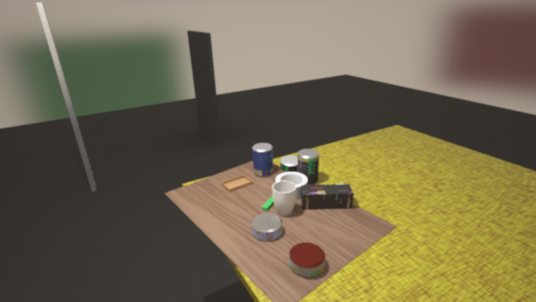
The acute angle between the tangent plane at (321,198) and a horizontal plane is 88 degrees.
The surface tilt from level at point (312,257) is 0 degrees.
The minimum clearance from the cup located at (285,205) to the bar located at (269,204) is 20 mm.
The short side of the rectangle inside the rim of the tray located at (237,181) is 56 mm.
